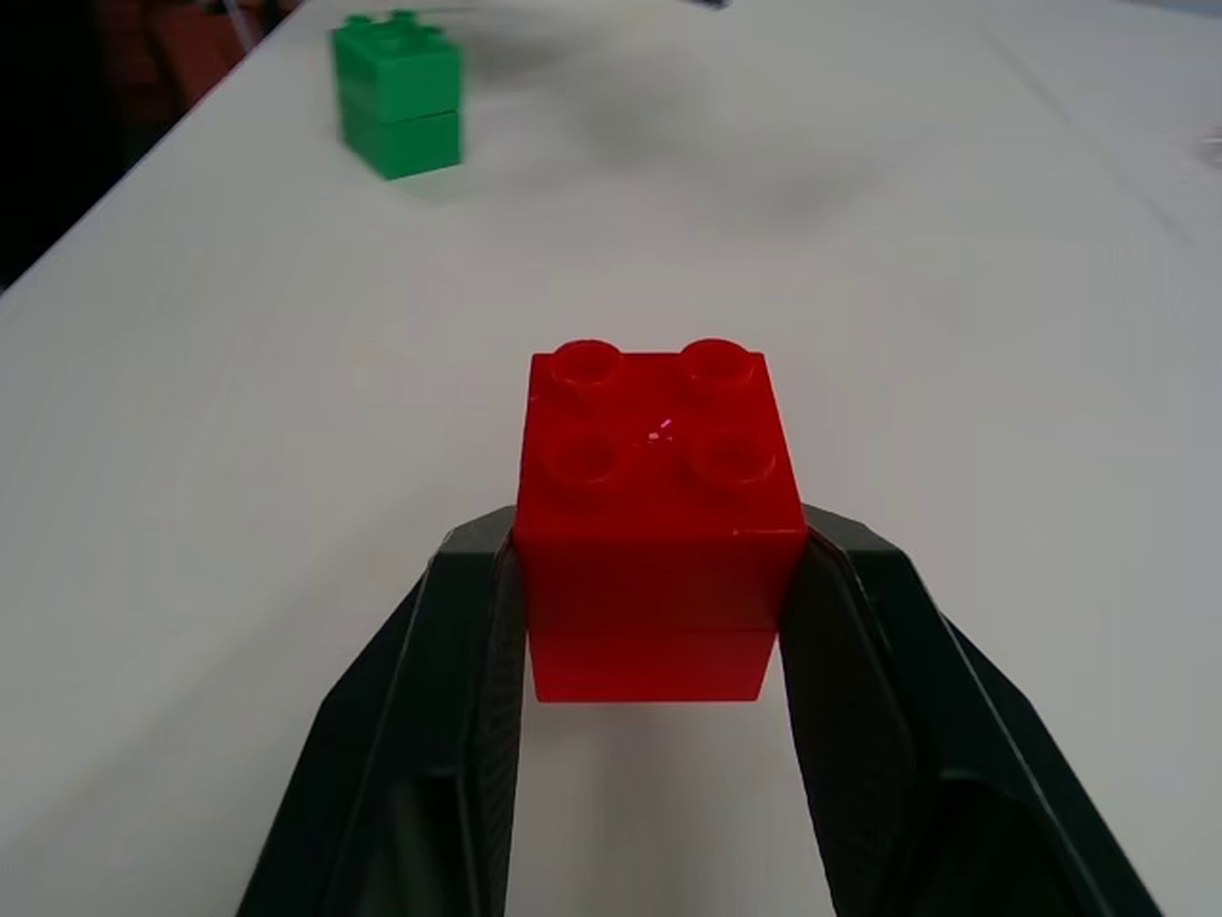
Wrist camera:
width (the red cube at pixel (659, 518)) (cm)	3.1
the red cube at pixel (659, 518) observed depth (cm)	8.1
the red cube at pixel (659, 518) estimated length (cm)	4.7
